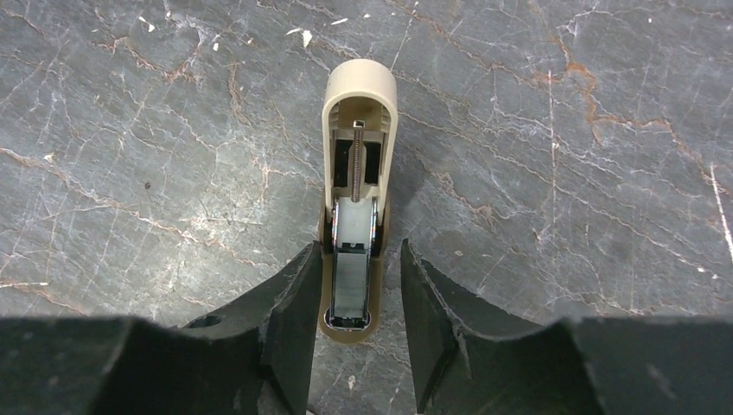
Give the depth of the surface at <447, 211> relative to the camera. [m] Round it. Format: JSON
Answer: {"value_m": 0.17}
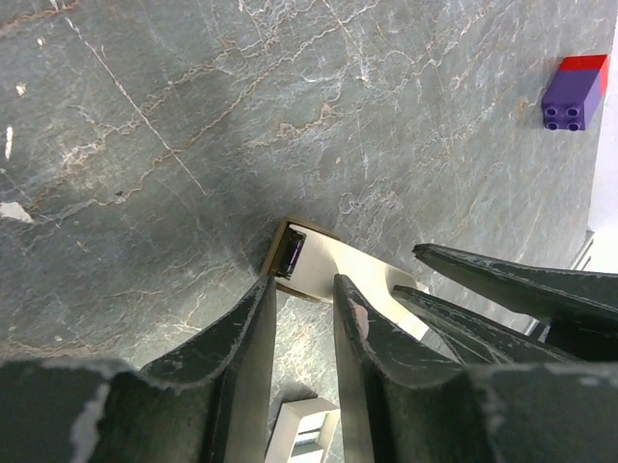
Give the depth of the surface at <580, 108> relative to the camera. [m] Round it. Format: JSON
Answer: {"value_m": 0.33}
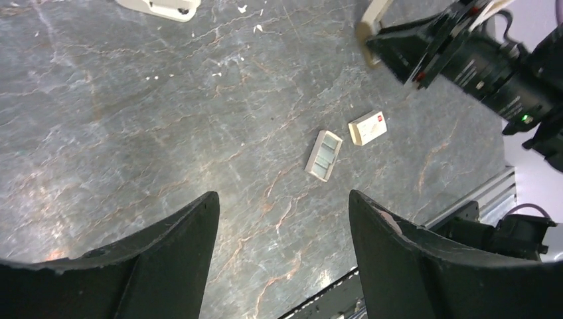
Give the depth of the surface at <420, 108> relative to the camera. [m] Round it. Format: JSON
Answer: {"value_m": 0.48}
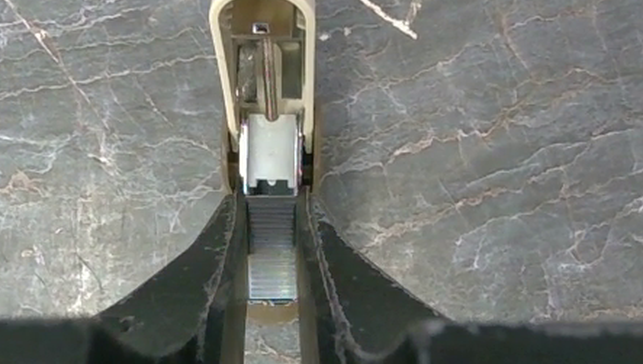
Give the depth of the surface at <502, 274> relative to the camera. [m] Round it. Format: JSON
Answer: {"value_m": 0.20}
